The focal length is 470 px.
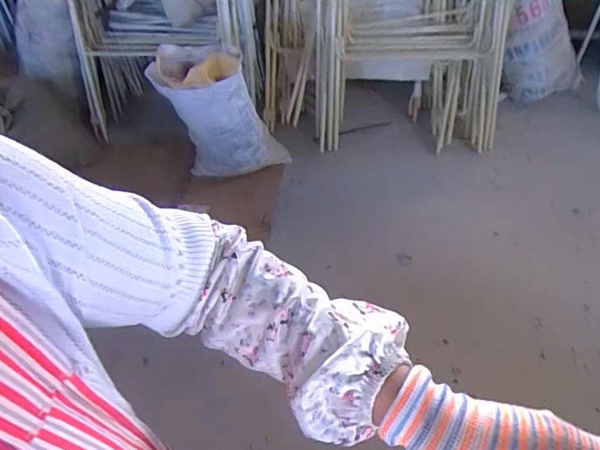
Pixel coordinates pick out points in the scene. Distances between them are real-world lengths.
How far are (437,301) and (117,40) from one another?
185.0 cm

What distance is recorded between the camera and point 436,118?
2.167 metres

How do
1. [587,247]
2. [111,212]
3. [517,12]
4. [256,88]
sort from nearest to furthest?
[111,212] → [587,247] → [517,12] → [256,88]

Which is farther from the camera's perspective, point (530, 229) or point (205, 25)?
point (205, 25)

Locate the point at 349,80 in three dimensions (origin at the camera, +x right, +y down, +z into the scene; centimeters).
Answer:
(23.2, -68.2, 220.9)

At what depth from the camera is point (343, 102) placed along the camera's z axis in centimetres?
216.2

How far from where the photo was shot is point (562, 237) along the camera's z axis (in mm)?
1778

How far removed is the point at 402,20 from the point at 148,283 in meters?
2.206

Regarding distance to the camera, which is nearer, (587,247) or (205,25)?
(587,247)

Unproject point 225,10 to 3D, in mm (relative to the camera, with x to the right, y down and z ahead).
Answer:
(-341, -984, 2148)

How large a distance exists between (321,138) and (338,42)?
0.425 m

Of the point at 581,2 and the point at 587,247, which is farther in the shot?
the point at 581,2

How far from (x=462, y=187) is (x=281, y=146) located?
80.9 centimetres

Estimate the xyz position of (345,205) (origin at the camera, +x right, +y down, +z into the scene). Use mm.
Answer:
(189, -82, 1940)

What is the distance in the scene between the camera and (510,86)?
2.250m

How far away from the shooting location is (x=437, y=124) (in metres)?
2.185

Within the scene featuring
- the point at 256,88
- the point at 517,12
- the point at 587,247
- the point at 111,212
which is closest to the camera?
the point at 111,212

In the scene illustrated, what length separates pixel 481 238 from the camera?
180.3cm

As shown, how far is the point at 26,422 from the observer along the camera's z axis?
0.650 ft

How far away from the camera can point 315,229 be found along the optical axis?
1.987 metres

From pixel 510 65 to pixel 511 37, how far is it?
0.127 metres

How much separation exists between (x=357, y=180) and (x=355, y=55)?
60.2cm

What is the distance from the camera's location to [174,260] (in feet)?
1.004
